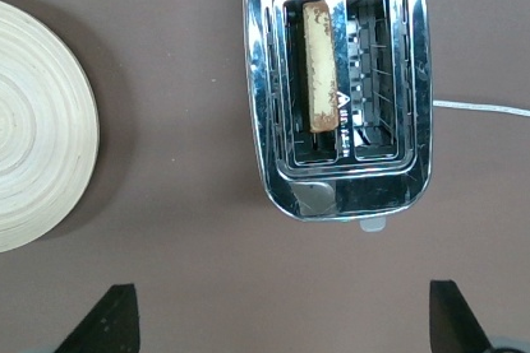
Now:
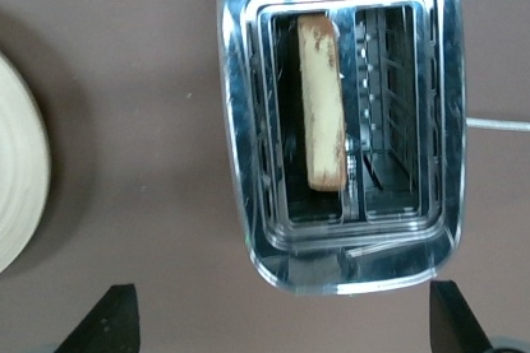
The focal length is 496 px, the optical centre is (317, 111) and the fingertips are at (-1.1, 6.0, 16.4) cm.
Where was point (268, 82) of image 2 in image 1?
[281, 52]
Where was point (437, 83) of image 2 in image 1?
[408, 54]
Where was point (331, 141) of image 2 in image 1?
[326, 89]
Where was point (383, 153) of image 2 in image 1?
[374, 125]
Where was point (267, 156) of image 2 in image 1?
[279, 110]
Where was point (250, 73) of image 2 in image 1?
[267, 45]
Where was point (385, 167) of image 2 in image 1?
[374, 134]
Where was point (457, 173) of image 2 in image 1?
[426, 124]
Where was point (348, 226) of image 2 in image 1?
[341, 165]
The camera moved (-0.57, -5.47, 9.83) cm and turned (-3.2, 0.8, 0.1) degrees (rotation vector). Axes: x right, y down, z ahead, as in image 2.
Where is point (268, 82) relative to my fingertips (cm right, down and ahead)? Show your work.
In image 1: (281, 52)
Lens distortion: small
Without the rotation = (281, 52) rotated by (3.2, -0.8, -0.1) degrees = (274, 24)
Disparity in y = 24 - 82 = -58 px
Pixels from centre = 24 - 111 = -87 px
Depth = (focal length · move down - pixels from centre · move ahead) / disparity = (496 · (-5.47) - (-87) · 9.83) / (-58) = (-2713.12 - (-855.21)) / (-58) = -1857.91 / (-58) = 32.0 cm
Right of the camera = (x - centre x) · depth / focal length = (268 - 317) · 32.0 / 496 = -3.2 cm
Down from the camera = (y - centre y) · depth / focal length = (82 - 111) · 32.0 / 496 = -1.9 cm
Offset = (right, down, depth) - fingertips = (-3.2, -1.9, 32.0) - (-1.1, 6.0, 16.4) = (-2.1, -7.9, 15.6) cm
Between the fingers? no
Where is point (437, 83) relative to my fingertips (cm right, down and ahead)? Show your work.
In image 1: (408, 54)
Lens distortion: small
Without the rotation = (408, 54) rotated by (3.2, -0.8, -0.1) degrees = (401, 26)
Disparity in y = 26 - 83 = -57 px
Pixels from centre = 26 - 111 = -85 px
Depth = (focal length · move down - pixels from centre · move ahead) / disparity = (496 · (-5.47) - (-85) · 9.83) / (-57) = (-2713.12 - (-835.55)) / (-57) = -1877.57 / (-57) = 32.9 cm
Right of the camera = (x - centre x) · depth / focal length = (437 - 317) · 32.9 / 496 = 8.0 cm
Down from the camera = (y - centre y) · depth / focal length = (83 - 111) · 32.9 / 496 = -1.9 cm
Offset = (right, down, depth) - fingertips = (8.0, -1.9, 32.9) - (-1.1, 6.0, 16.4) = (9.1, -7.9, 16.5) cm
Between the fingers? no
